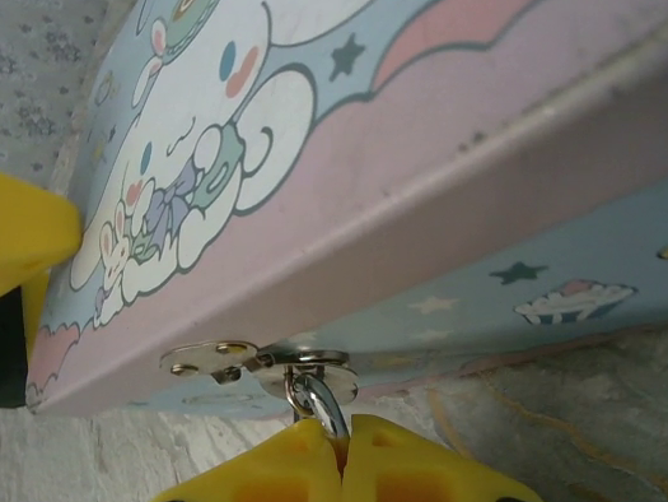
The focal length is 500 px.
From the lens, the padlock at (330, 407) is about 88 millimeters away.
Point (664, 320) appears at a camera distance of 90 millimeters.
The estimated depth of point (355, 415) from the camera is 92 millimeters.
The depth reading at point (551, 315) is 83 millimeters.
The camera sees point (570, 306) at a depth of 80 millimeters.
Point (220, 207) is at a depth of 77 millimeters.
